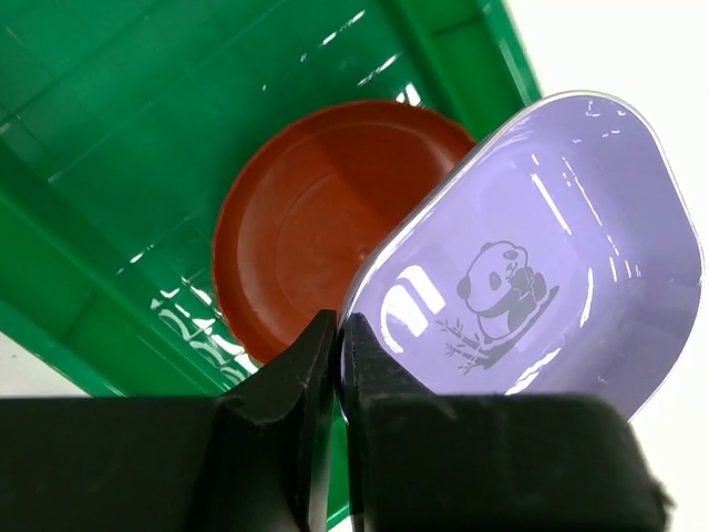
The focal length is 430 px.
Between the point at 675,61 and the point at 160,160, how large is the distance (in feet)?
1.078

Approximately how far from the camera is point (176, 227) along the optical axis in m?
0.235

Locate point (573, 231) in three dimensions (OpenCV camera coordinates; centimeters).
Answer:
(8.7, -1.7, 17.3)

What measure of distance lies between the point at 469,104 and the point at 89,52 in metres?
0.186

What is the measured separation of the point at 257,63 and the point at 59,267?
0.466 feet

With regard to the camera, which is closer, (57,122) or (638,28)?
(57,122)

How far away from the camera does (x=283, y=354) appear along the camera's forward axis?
10.2cm

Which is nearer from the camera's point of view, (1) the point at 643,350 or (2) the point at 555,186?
(2) the point at 555,186

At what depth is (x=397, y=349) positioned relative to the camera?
17.0 centimetres

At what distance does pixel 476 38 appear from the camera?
19.3 centimetres

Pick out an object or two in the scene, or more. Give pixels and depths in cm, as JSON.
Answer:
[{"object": "lavender plate", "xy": [532, 255], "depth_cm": 17.2}, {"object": "red plate", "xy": [294, 222], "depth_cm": 24.5}]

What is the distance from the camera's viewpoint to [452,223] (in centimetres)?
16.2

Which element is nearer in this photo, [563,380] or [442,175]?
[563,380]

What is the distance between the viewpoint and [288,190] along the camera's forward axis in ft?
0.777

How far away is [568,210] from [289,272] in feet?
0.498

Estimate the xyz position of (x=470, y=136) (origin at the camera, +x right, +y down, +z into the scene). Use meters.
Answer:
(0.062, -0.075, 0.238)

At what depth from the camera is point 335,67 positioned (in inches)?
8.99

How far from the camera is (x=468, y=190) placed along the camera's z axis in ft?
0.524
